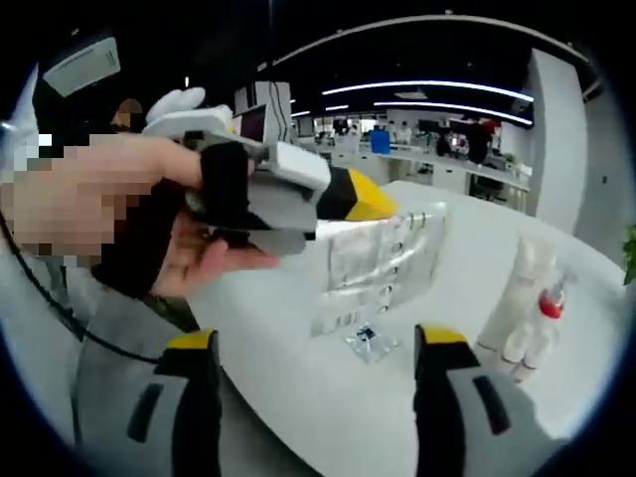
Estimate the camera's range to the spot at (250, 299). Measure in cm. 35.1
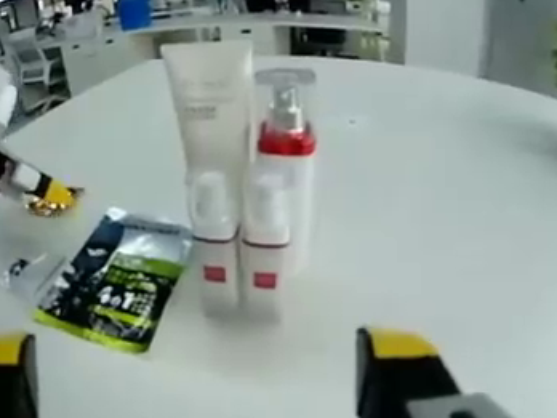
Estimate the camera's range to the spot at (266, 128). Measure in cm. 21.2
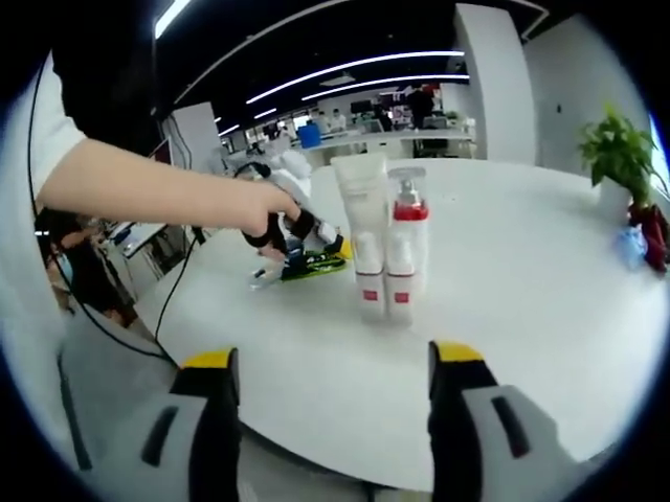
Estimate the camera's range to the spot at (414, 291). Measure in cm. 21.0
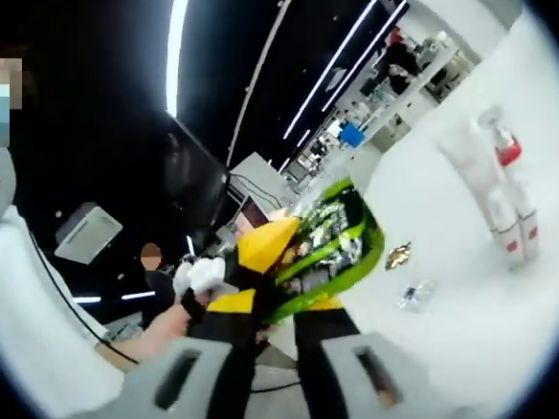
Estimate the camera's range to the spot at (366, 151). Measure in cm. 258.4
